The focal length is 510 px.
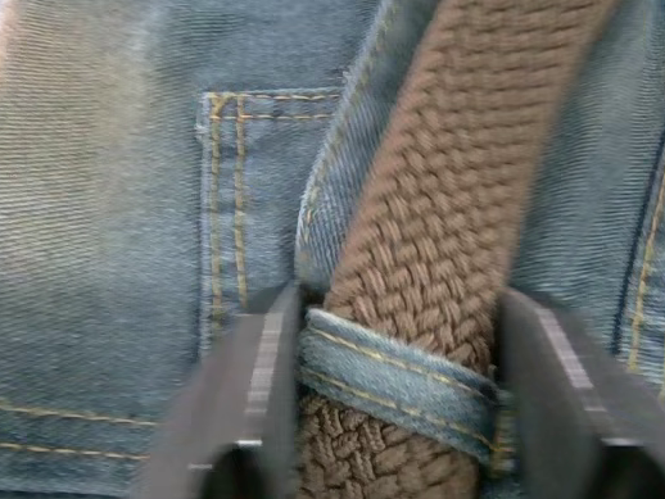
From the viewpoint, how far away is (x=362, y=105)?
0.103 metres

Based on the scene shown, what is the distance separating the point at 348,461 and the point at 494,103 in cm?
6.5

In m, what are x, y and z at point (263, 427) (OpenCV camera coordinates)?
(-0.008, 0.022, 0.061)

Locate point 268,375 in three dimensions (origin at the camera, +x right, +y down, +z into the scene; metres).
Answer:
(-0.008, 0.017, 0.067)

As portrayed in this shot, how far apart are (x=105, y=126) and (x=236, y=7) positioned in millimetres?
42

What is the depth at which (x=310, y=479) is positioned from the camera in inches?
3.00

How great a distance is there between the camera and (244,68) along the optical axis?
11.7 centimetres

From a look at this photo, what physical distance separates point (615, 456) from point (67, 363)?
0.292 feet

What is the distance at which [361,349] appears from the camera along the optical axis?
0.260 feet

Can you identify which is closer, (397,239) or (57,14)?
(397,239)

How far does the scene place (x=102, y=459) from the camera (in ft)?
0.287

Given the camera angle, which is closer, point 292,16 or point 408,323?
point 408,323

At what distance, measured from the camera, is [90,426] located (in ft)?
0.294

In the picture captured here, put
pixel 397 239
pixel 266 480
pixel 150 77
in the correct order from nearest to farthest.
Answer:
pixel 266 480 < pixel 397 239 < pixel 150 77

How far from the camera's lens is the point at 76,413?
0.090 m

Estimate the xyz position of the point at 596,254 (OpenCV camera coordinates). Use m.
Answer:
(0.053, 0.001, 0.100)

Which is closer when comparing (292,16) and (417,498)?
(417,498)

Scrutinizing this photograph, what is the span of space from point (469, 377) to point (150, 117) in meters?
0.087

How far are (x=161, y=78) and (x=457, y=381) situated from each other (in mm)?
92

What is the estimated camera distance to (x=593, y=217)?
102mm

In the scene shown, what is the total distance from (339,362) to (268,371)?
0.016m

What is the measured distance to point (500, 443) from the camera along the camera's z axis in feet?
0.261

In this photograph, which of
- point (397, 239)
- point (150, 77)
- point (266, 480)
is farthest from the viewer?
point (150, 77)
